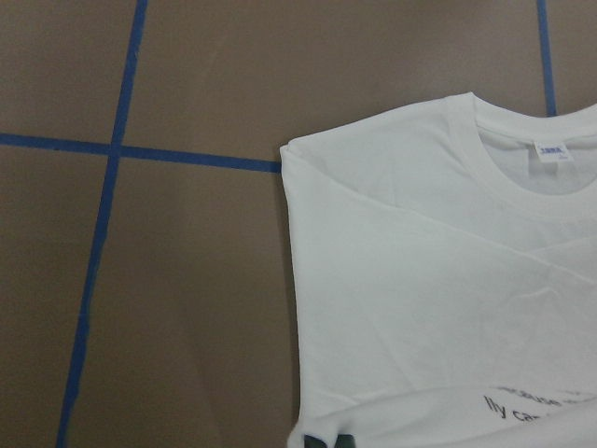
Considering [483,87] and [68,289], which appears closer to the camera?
[68,289]

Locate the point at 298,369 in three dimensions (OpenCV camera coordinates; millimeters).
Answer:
(-1, 113, 344)

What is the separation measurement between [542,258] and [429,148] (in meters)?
0.138

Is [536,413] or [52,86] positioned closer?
[536,413]

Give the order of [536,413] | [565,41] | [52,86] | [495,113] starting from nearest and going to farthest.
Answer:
[536,413]
[52,86]
[495,113]
[565,41]

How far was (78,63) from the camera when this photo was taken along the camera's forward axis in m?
0.385

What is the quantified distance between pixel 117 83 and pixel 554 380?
0.453 meters

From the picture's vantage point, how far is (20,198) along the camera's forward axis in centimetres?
35.4

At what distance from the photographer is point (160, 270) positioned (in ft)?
1.154

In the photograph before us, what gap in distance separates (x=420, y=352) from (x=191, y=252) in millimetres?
204

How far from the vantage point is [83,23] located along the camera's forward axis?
394 mm

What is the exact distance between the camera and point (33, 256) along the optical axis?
345mm

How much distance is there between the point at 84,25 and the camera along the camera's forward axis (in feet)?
1.291

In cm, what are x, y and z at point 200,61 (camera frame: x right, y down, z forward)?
(-9.0, -15.1, 39.6)

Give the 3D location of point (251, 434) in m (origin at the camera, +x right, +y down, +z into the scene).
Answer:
(-0.036, 0.158, 0.330)

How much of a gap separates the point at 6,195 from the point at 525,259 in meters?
0.442

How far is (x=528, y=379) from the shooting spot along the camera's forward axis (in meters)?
0.358

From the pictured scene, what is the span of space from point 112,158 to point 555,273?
397mm

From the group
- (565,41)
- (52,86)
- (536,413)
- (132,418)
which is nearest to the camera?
(132,418)

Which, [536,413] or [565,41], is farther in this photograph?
[565,41]

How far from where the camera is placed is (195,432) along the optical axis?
0.327 m

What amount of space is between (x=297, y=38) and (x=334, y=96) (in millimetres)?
68

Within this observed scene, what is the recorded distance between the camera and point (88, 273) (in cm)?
34.6
